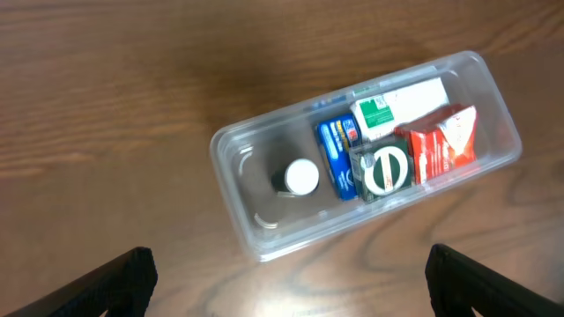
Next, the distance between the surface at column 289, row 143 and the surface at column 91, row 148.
253 millimeters
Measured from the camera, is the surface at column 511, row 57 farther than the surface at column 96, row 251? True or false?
true
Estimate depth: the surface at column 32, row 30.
374 millimeters
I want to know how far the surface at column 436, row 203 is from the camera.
394 millimeters
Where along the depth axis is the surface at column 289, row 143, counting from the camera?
385 millimeters
